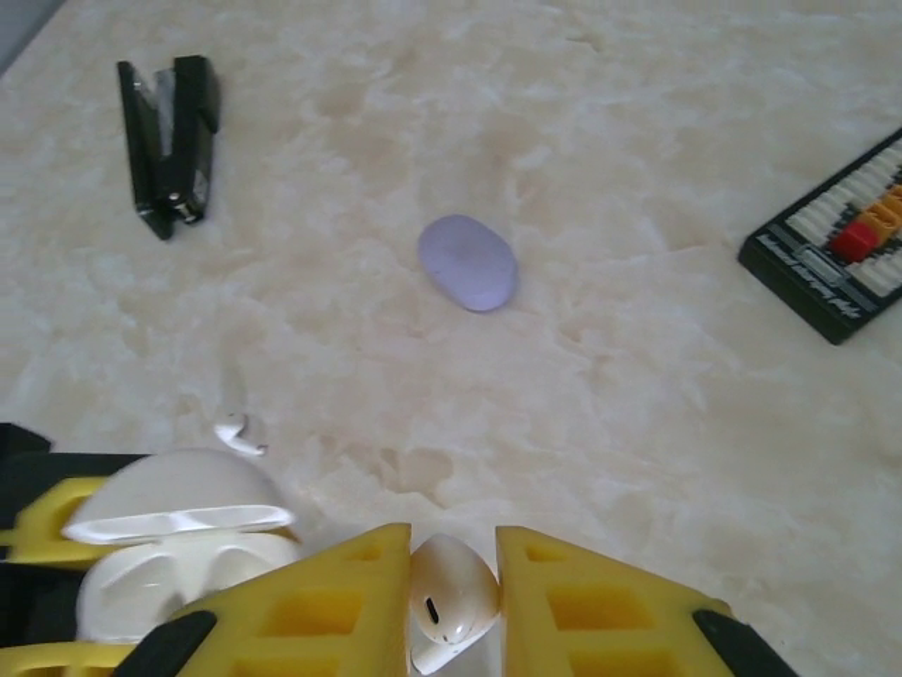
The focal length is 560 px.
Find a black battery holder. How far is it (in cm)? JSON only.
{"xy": [830, 255], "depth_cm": 26.9}
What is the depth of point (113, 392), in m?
0.341
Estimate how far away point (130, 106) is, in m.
0.389
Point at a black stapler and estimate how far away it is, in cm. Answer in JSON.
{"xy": [171, 140], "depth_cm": 38.4}
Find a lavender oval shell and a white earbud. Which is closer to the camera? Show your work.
Lavender oval shell: at (467, 261), depth ≈ 29.7 cm
White earbud: at (455, 598), depth ≈ 9.1 cm
Comparison: 9.1 < 29.7
Closer to the camera: white earbud
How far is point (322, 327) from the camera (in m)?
0.330
